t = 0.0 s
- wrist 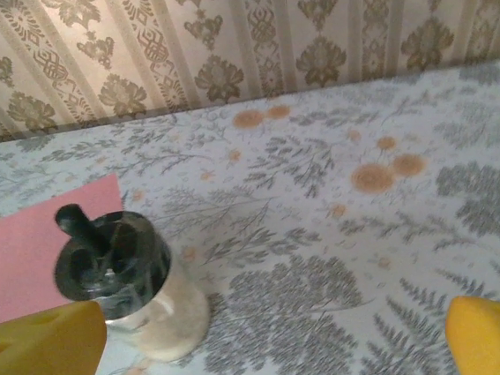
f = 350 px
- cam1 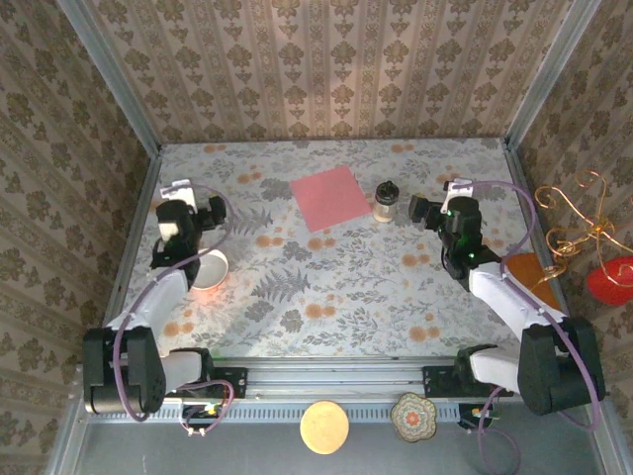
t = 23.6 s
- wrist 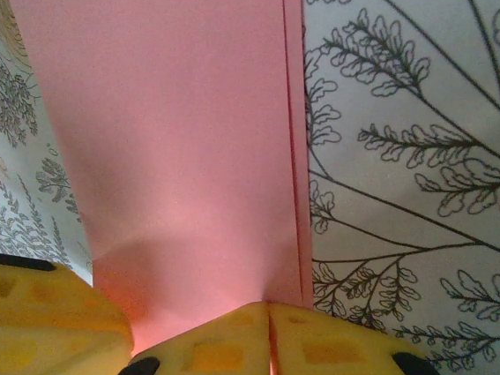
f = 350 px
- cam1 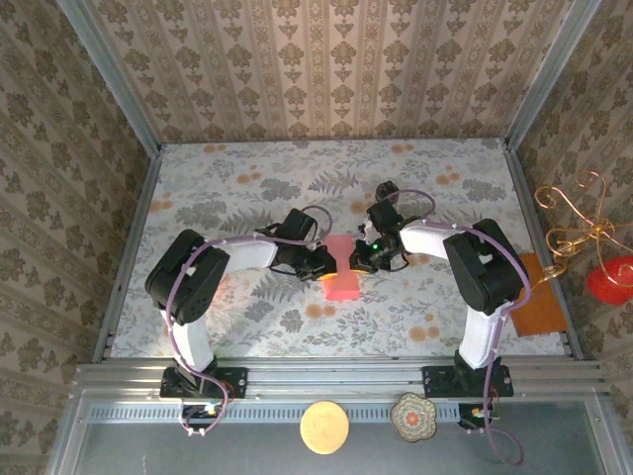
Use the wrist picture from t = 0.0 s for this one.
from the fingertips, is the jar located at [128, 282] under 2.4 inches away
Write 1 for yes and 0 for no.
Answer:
0
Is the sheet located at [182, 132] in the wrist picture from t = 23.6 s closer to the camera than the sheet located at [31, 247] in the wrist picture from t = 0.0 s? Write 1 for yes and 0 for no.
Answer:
1
